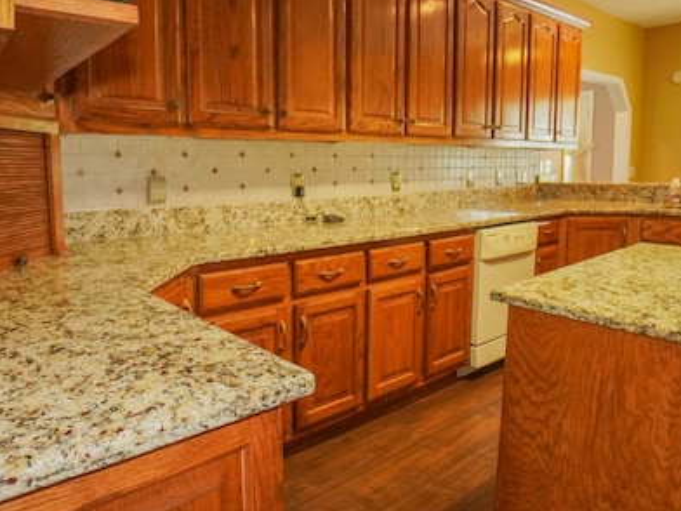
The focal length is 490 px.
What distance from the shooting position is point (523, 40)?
337 cm

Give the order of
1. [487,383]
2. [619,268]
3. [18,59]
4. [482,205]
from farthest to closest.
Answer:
[482,205], [487,383], [619,268], [18,59]

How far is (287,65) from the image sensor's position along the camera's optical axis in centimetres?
208

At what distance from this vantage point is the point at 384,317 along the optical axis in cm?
233

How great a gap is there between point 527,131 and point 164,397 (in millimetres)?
3462

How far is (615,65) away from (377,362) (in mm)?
4706

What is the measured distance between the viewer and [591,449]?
1371mm

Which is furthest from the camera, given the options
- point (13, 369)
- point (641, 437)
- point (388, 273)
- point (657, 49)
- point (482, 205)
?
point (657, 49)

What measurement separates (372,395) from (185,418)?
5.95 ft

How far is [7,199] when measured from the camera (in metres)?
1.36

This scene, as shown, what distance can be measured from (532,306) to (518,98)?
2.46 metres

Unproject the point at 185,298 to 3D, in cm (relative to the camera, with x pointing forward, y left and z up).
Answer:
(161, 53, -14)

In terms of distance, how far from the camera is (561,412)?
141cm

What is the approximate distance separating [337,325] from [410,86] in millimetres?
1363

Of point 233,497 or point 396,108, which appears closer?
point 233,497

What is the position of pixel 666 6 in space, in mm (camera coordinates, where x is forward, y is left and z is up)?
(5016, -3042, 2384)

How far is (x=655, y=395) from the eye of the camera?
1.26m

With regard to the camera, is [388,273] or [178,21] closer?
[178,21]

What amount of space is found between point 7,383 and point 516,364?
4.17 ft

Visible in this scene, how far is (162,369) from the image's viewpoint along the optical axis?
2.28 ft

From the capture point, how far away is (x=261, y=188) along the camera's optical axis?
246cm

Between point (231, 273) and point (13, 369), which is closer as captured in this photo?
point (13, 369)

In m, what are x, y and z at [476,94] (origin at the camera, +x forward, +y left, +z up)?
(3.09, -0.81, 0.99)
